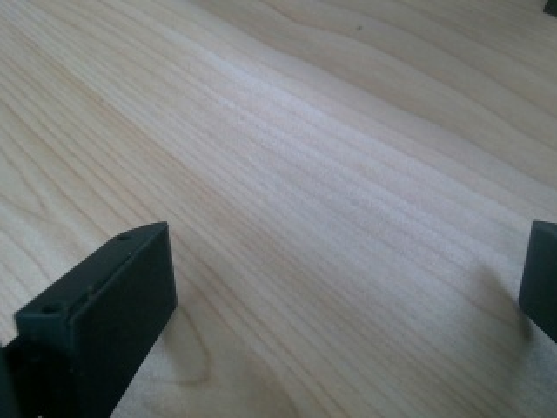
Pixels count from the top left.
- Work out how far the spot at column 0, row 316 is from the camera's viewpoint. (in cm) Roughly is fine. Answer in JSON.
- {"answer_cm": 13}
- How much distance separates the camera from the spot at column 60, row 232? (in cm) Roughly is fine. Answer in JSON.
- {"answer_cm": 14}
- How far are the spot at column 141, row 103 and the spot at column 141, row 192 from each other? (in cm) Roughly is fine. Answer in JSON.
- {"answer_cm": 4}
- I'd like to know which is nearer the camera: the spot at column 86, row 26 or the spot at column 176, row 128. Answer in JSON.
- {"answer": "spot at column 176, row 128"}
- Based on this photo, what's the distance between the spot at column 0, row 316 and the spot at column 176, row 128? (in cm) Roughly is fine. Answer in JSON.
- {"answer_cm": 9}
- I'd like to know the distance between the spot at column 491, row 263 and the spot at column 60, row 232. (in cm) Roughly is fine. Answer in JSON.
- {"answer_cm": 15}
